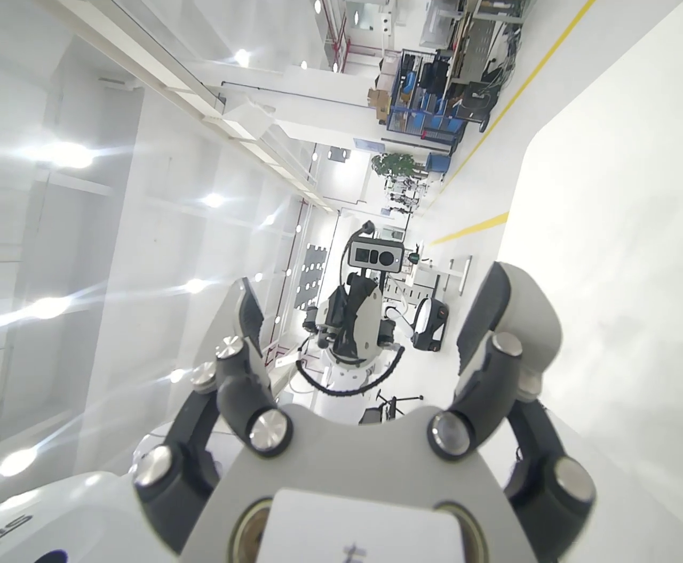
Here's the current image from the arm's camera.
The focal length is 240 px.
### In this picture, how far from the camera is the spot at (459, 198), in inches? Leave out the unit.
150.2

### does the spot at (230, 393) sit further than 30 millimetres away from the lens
yes

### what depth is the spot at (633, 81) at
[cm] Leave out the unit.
32.2

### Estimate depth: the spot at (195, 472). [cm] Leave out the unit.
6.8

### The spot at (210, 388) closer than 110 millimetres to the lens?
yes

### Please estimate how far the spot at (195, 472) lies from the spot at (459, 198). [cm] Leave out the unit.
422.6

